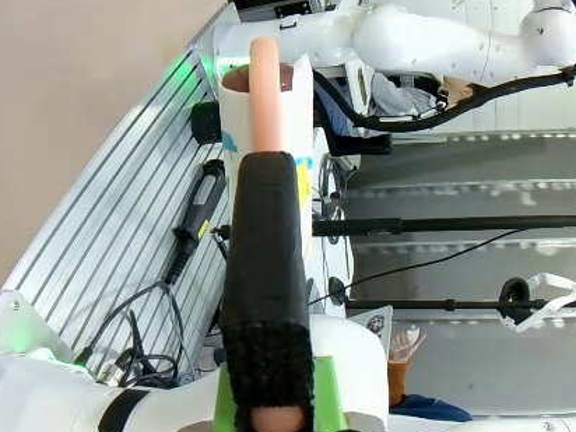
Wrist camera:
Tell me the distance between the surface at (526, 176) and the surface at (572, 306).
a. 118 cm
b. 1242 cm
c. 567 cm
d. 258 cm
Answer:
d. 258 cm
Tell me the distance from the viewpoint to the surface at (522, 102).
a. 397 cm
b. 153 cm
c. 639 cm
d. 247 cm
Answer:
a. 397 cm
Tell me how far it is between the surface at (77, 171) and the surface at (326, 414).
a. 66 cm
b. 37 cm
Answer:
b. 37 cm
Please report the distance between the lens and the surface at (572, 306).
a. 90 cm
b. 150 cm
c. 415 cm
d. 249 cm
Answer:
b. 150 cm
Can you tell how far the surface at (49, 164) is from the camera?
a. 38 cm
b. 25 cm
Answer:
a. 38 cm
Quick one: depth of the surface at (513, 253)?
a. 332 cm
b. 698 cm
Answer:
a. 332 cm
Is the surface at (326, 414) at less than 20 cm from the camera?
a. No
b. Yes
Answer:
b. Yes
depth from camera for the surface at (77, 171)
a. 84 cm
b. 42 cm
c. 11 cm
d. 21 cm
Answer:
b. 42 cm
